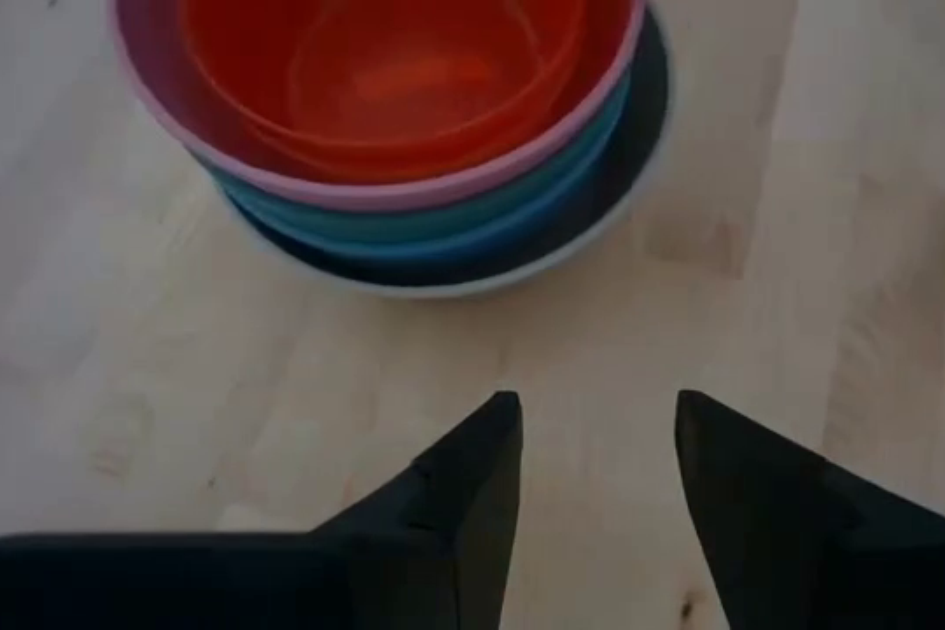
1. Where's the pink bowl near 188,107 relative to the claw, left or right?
Left, no doubt.
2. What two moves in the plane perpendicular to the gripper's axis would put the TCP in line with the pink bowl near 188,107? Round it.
It's 5 inches to the left and 2 inches up in the gripper's frame.
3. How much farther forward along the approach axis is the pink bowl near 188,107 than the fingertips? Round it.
3 inches in the pointing direction.
